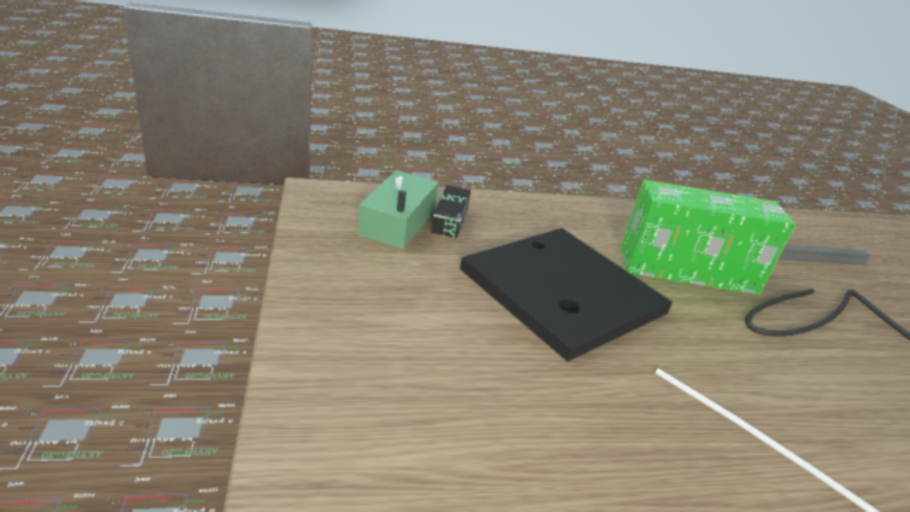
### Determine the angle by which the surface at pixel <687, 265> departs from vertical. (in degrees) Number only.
0

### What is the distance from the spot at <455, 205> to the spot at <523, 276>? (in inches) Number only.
5.0

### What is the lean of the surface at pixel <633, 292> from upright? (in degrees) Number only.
90

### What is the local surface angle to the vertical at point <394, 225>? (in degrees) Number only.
0

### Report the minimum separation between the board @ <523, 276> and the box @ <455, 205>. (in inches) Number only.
1.9

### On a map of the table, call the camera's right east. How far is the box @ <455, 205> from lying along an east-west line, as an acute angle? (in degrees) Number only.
80

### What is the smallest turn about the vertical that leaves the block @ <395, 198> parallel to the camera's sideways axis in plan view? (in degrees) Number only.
72

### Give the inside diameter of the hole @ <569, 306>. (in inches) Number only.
0.8

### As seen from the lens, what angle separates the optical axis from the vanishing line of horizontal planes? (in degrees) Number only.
32

